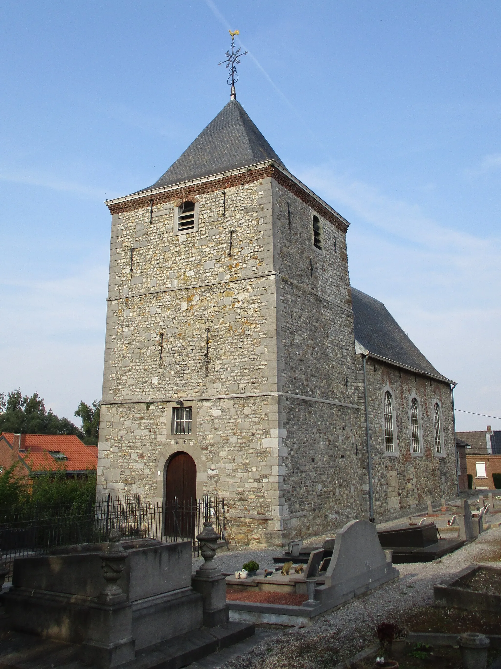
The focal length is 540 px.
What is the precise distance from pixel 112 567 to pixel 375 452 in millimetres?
12828

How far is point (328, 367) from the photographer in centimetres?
1491

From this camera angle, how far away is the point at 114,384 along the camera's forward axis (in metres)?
14.5

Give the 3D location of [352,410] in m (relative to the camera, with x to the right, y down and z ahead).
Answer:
(2.97, 2.23, 15.82)

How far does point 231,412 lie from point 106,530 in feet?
12.4

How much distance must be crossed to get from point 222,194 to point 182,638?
11.2 metres

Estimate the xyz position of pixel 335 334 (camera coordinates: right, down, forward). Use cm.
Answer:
(244, 0, 1560)

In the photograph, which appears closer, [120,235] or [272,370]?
[272,370]

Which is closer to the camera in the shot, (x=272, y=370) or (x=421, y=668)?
(x=421, y=668)

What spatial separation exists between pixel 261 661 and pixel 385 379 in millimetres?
13780

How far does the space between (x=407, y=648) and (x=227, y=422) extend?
25.8 ft

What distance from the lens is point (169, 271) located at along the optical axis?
14.5 metres

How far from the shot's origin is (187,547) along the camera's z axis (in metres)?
5.74

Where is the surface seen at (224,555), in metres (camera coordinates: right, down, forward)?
(-0.53, 4.52, 11.09)

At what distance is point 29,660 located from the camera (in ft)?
15.4

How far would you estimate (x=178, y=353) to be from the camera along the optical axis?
45.5 feet

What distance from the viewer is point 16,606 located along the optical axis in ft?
18.1

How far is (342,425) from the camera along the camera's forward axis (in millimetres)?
15109

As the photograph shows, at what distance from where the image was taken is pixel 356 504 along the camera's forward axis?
15242 mm

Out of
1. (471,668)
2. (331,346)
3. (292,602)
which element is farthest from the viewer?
(331,346)

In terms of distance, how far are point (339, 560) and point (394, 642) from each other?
2037 mm

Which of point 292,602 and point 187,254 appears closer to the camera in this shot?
point 292,602

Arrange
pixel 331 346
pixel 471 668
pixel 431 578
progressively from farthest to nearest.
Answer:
pixel 331 346 → pixel 431 578 → pixel 471 668
